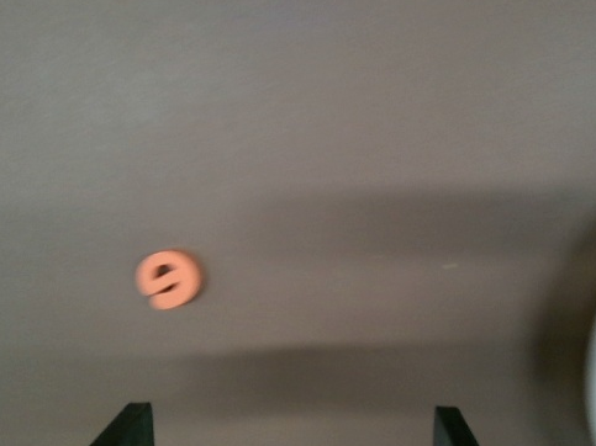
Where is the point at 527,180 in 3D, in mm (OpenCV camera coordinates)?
(101, -19, 204)

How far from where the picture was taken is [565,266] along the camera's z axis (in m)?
0.208

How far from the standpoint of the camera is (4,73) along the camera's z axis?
0.213 m

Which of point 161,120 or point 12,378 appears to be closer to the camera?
point 161,120

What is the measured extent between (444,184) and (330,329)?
84 millimetres

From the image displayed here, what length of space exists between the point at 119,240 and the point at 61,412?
0.304 feet

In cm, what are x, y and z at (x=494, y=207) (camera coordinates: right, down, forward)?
(8.7, -0.7, 20.6)

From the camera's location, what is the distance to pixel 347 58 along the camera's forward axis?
0.202 meters

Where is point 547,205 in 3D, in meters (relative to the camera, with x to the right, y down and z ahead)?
(0.110, -0.008, 0.204)

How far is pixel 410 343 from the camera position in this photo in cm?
21.8

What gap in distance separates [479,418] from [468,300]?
61 millimetres

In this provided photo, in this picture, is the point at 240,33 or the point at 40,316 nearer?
the point at 240,33

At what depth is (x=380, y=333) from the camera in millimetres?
219

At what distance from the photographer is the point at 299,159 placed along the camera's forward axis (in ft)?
0.688

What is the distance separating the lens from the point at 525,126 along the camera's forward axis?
0.201m

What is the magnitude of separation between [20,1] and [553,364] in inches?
11.19

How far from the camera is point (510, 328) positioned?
0.701ft

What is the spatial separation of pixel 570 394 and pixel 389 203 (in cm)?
12.8

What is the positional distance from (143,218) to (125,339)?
59 millimetres

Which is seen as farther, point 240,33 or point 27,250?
point 27,250

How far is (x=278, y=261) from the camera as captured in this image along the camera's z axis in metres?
0.217
